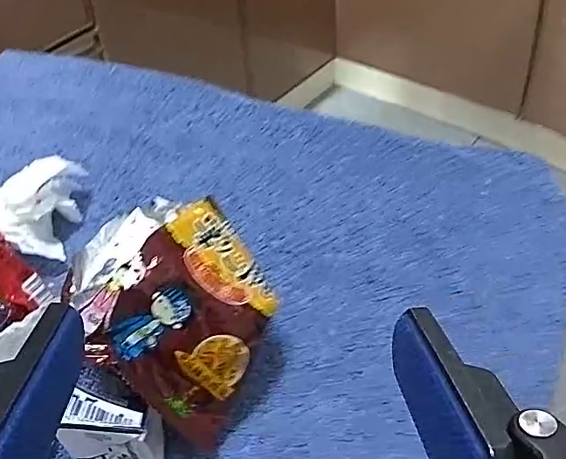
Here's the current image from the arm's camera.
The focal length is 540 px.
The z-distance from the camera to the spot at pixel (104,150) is 15 inches.
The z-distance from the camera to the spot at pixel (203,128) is 15 inches.
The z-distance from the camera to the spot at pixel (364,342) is 10 inches.
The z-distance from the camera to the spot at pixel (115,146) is 15 inches.
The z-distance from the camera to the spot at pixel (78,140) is 16 inches.
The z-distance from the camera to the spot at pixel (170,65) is 32 inches.
